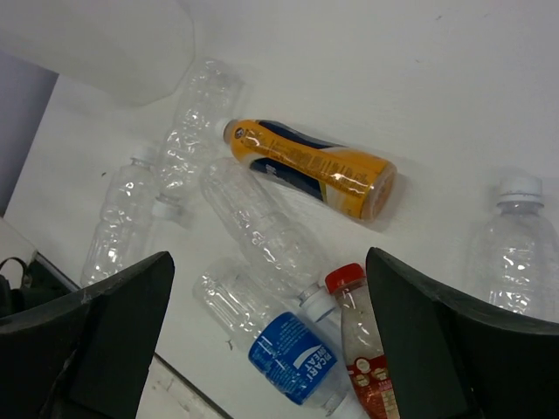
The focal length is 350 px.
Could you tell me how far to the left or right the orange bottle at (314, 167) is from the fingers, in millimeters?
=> Centering the tool tip on the orange bottle at (314, 167) calls for a sideways translation of 38 mm right.
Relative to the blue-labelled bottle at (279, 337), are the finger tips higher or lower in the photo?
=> The finger tips are higher in the photo.
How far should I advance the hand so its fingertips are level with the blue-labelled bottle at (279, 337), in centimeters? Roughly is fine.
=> Projected onto the approach axis, the distance from the fingertips to the blue-labelled bottle at (279, 337) comes to 4 cm.
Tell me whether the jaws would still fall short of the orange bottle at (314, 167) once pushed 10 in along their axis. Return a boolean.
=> false
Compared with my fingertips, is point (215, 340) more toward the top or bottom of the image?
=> Point (215, 340) is closer to the bottom edge than the fingertips.
